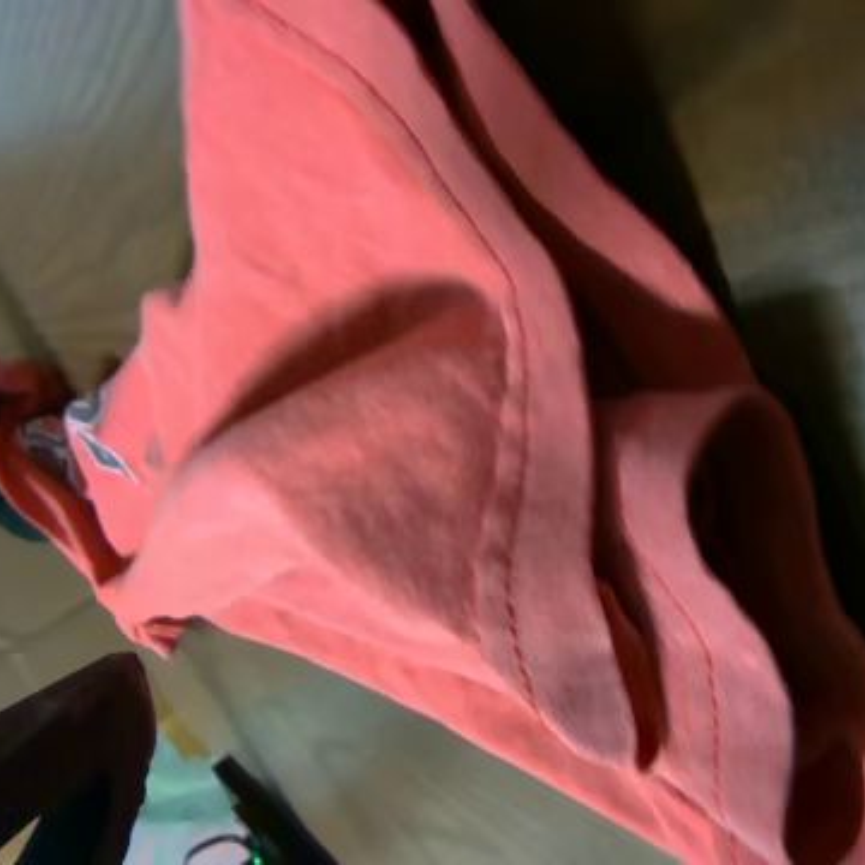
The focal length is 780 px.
Q1. Identify whether the end effector should move up or down in the wrist image to point at the coral cloth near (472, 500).
A1. up

Q2. Along the direction of approach, how far does the coral cloth lie ahead of the tips? Report lengths in cm. Round it.
A2. 2 centimetres

